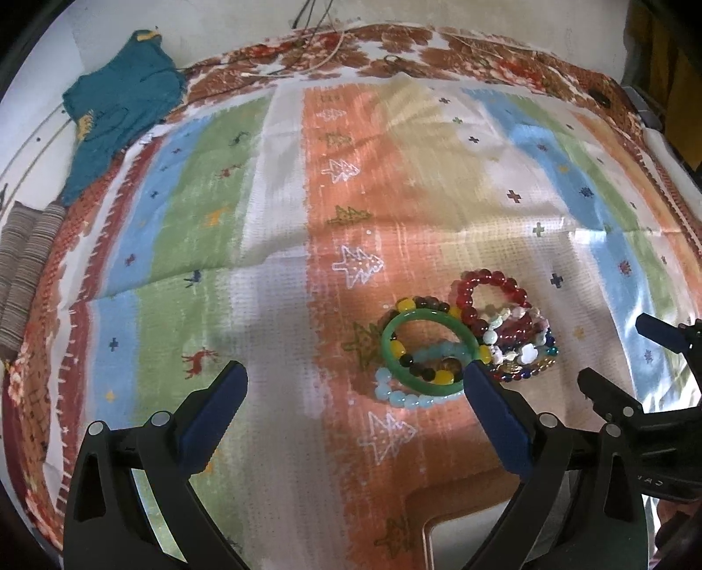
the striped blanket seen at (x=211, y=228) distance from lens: 25.0cm
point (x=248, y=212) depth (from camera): 25.7cm
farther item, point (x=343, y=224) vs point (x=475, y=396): point (x=343, y=224)
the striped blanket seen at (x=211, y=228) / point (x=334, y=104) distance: 28.1cm
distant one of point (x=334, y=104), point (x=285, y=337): point (x=334, y=104)
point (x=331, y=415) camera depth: 17.0cm
